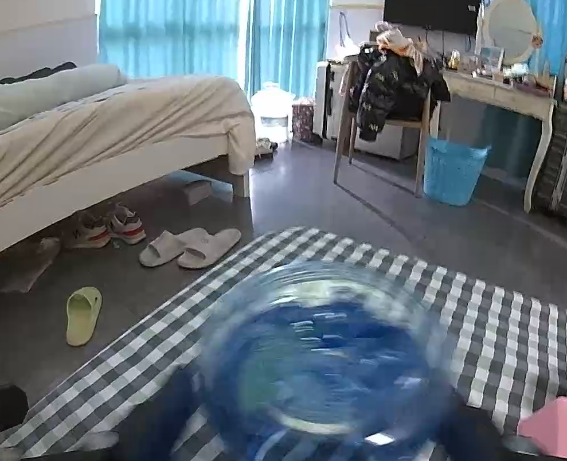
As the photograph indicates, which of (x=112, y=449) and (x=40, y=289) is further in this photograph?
(x=40, y=289)

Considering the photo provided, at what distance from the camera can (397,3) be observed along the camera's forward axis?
2188 millimetres

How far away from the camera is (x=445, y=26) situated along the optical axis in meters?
2.038

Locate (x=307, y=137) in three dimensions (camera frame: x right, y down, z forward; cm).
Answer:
(18.4, -74.7, 278.2)

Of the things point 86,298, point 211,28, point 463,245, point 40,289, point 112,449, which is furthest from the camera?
point 211,28

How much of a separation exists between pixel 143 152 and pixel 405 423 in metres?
1.332

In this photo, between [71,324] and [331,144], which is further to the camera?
[331,144]

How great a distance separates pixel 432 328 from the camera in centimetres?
8.9

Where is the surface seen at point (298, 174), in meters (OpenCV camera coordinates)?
(0.085, -0.334, 2.075)

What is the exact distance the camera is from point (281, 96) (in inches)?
108.58

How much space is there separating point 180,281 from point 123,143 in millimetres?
540

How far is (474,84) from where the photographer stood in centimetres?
174.8

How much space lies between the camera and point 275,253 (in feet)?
1.050

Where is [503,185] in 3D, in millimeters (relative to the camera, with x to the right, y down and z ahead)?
(1503, -358, 2103)

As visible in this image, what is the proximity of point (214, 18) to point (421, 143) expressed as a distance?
2.475 metres

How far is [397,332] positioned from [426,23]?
9.005 feet

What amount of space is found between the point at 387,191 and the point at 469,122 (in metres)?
0.980

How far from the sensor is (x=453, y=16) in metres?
1.966

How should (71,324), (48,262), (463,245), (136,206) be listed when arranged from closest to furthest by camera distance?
(71,324), (48,262), (463,245), (136,206)

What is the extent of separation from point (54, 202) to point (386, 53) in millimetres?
1450

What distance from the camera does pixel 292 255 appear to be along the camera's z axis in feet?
1.037

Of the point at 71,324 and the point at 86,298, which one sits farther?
the point at 86,298

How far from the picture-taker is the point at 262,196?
1.758 metres
